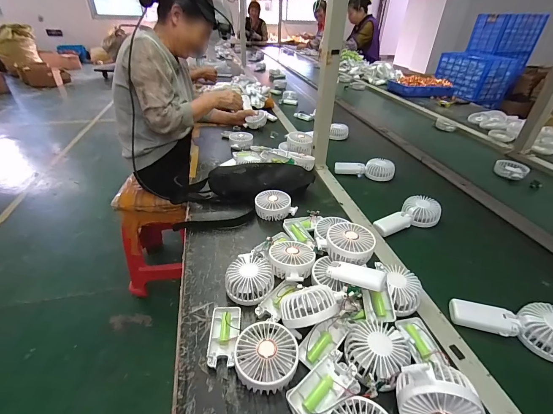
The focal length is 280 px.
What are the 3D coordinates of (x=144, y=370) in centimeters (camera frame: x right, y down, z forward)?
(-51.0, 63.4, 106.7)

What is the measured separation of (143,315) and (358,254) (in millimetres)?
1200

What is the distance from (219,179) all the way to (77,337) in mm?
1070

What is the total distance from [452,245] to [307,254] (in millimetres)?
339

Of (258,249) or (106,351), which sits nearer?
(258,249)

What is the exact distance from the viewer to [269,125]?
1340mm

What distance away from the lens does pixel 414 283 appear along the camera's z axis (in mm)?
474

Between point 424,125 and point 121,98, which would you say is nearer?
point 121,98

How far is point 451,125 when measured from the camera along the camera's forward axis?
4.535ft

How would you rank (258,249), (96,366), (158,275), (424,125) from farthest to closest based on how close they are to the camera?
(424,125)
(158,275)
(96,366)
(258,249)

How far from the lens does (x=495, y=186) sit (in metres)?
0.977

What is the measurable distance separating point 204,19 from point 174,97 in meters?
0.326

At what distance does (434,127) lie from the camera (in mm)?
1436

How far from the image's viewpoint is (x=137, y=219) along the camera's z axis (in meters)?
1.155

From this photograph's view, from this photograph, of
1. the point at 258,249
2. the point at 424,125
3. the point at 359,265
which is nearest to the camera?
the point at 359,265

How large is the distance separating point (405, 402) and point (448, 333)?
0.187 m

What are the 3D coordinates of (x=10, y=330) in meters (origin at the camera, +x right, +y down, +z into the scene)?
(-1.180, 0.548, 1.225)

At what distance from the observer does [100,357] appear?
1126 millimetres

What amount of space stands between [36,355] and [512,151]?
7.042 feet

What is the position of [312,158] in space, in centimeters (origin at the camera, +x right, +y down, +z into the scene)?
(12.0, -16.0, 91.6)

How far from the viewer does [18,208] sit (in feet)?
7.020

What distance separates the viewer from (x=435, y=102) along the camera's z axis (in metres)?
1.845

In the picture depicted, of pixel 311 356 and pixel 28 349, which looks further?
pixel 28 349
